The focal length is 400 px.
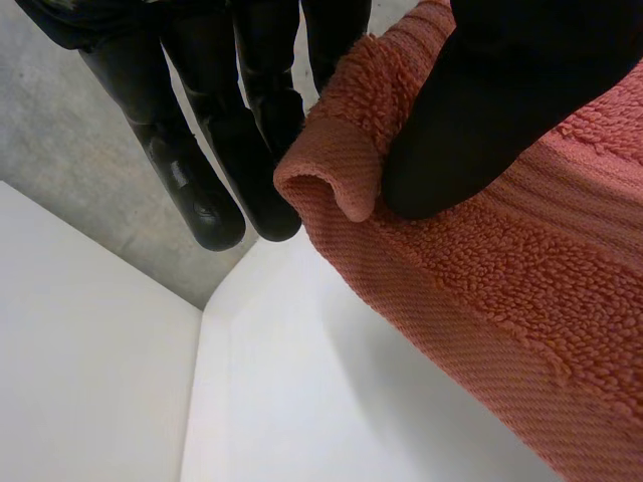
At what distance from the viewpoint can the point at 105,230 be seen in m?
0.537

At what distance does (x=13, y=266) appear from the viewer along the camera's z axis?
0.381 metres

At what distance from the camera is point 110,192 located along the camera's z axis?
20.57 inches

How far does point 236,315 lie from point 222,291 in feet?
0.420

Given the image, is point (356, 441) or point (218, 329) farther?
point (218, 329)

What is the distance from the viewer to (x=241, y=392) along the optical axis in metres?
0.315

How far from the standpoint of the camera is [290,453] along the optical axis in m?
0.221

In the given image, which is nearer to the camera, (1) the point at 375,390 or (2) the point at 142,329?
(1) the point at 375,390

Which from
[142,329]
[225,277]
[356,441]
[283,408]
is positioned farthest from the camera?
[225,277]

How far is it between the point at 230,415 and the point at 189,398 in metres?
0.119

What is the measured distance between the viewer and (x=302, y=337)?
29.0 centimetres

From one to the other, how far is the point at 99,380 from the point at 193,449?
10.4 centimetres

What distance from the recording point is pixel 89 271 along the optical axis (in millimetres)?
464

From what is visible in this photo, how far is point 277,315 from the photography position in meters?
0.350

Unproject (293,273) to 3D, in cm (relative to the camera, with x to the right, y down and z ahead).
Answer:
(-2.8, 2.8, 38.2)

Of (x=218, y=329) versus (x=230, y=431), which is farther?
(x=218, y=329)

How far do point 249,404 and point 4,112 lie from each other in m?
0.465

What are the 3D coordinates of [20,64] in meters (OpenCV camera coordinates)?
(-0.353, -0.211, 0.458)

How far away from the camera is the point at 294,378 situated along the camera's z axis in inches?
10.42

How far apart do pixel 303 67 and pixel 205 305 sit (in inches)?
14.26

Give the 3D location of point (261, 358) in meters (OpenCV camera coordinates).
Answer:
(-0.050, 0.094, 0.322)

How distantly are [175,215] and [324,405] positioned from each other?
408 millimetres

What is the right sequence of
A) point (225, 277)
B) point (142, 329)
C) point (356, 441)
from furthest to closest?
point (225, 277), point (142, 329), point (356, 441)
